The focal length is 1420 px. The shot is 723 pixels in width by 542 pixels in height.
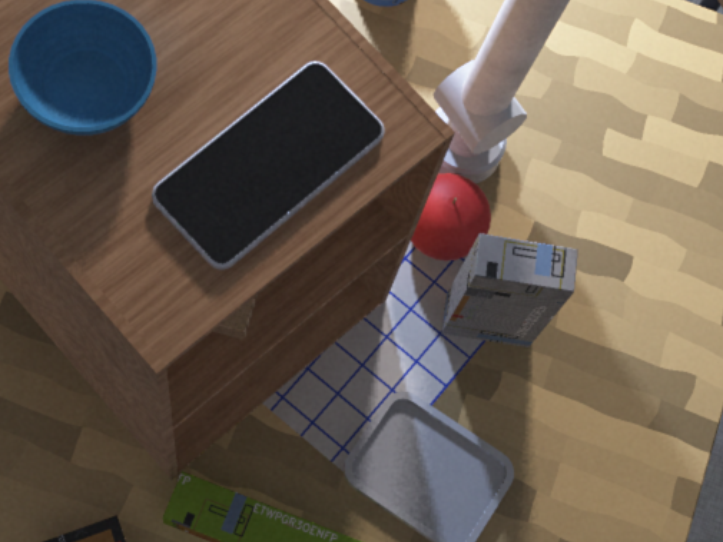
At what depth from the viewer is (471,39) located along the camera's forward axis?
1.451m

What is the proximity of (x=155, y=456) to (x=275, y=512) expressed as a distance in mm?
118

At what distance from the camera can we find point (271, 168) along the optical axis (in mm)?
948

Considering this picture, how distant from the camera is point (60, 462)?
1.274 meters

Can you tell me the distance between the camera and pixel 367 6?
57.10 inches

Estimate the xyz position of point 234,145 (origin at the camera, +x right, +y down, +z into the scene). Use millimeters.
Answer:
(-85, -84, 950)

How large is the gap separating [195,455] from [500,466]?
11.03 inches

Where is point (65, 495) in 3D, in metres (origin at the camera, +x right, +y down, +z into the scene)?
(-0.265, 0.201, 1.265)

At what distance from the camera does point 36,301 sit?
3.910 ft

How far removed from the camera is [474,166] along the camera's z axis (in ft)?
4.489

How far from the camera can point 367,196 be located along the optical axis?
957mm

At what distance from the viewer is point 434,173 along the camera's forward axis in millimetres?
1040

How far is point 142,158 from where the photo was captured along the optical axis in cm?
94.9

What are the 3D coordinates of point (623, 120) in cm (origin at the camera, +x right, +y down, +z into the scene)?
(26.5, -15.2, 144.0)

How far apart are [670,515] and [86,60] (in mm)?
697
